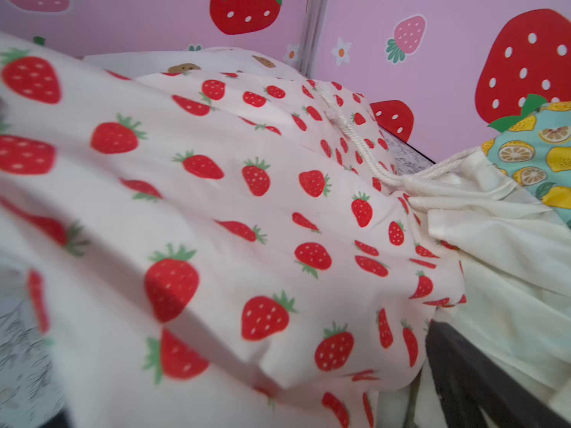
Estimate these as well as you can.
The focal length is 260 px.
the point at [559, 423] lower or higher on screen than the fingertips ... lower
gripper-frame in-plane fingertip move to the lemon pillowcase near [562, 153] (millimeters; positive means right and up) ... (178, 35)
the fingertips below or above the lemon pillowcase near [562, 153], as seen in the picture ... below
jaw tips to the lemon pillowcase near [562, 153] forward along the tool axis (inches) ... 4.4
